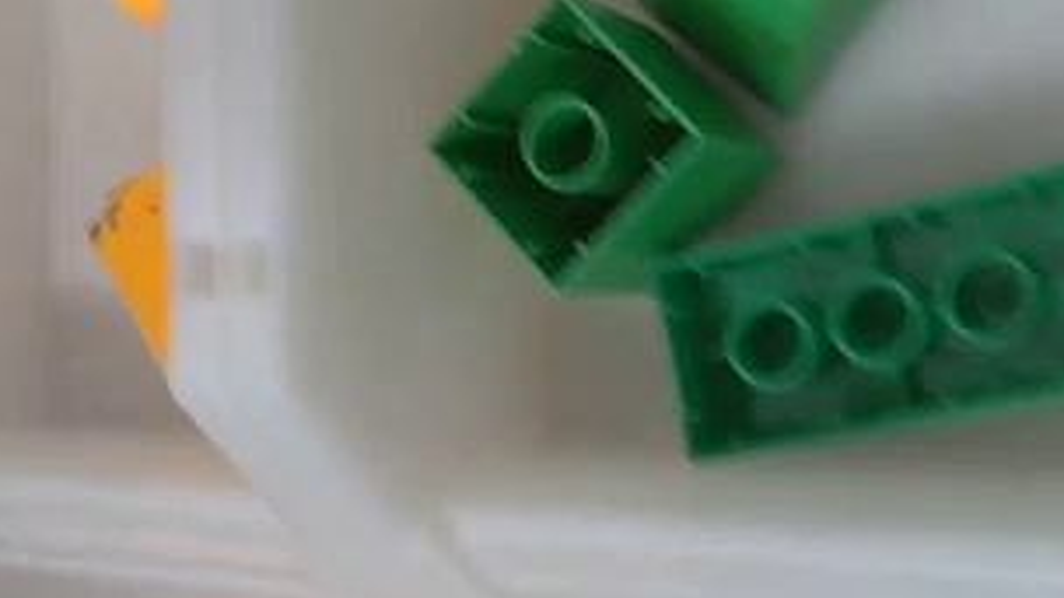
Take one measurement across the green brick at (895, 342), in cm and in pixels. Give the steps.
True size ≈ 3.1 cm
Endpoints: (871, 214), (911, 423)
Apparent size = √((911 - 871)² + (423 - 214)²) = 213 px
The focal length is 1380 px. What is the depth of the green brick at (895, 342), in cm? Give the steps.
Depth = focal length · true size / apparent size = 1380 · 3.1 / 213 = 20.1 cm
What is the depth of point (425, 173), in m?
0.205
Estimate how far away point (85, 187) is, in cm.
29.5
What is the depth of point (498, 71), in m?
0.200
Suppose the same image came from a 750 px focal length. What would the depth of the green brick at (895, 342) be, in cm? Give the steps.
Depth = focal length · true size / apparent size = 750 · 3.1 / 213 = 10.9 cm
